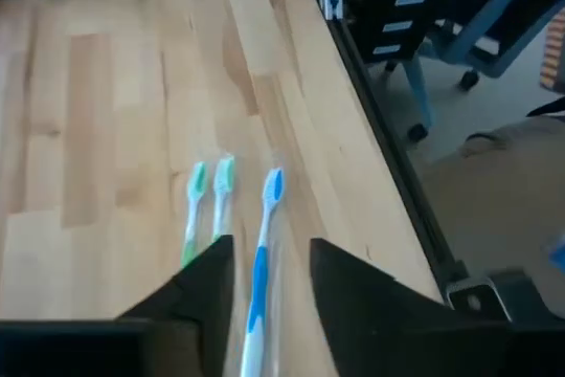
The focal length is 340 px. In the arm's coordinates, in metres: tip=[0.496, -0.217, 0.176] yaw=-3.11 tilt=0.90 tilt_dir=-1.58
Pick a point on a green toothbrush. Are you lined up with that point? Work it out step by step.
Green toothbrush: at (223, 182)
Spot straight below the gripper: (247, 329)
Gap right in the picture: about -0.019 m
Gap up in the picture: about 0.112 m
Picture right, in the arm's axes = (cos(yaw), sin(yaw)) = (cos(-3.11), sin(-3.11)) = (-1.000, -0.032)
Picture up, in the arm's axes = (-sin(yaw), cos(yaw)) = (0.032, -1.000)
Move = gap right * picture right + gap up * picture up = -0.019 * (-1.000, -0.032) + 0.112 * (0.032, -1.000) = (0.023, -0.111) m
Goal = tip + move = (0.496, -0.217) + (0.023, -0.111) = (0.519, -0.328) m
Distance to move = sqrt(0.023^2 + (-0.111)^2) = 0.113 m
Lined up (within 0.02 m)? 0.113 >= 0.02, so no
